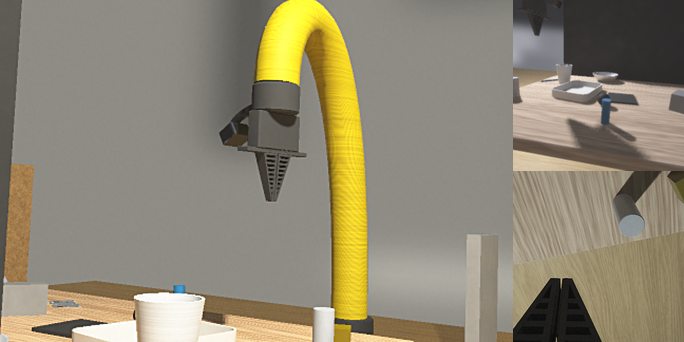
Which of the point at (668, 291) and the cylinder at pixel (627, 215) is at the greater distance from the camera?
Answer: point at (668, 291)
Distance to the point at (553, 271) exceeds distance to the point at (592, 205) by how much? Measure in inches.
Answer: 34.5
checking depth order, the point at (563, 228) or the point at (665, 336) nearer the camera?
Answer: point at (563, 228)
